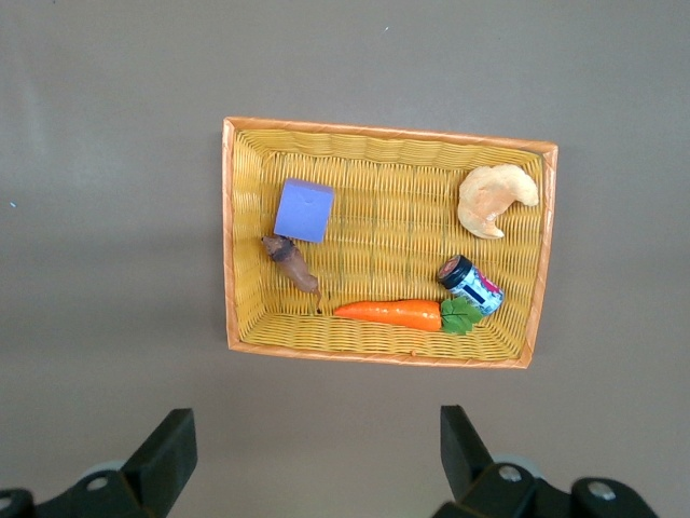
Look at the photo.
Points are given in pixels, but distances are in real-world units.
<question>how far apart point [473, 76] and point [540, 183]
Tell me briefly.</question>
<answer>As the crow flies, point [473, 76] to point [540, 183] is 16.3 cm.</answer>
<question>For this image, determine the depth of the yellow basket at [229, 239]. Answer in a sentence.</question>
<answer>The distance from the camera to the yellow basket at [229, 239] is 49.2 cm.</answer>
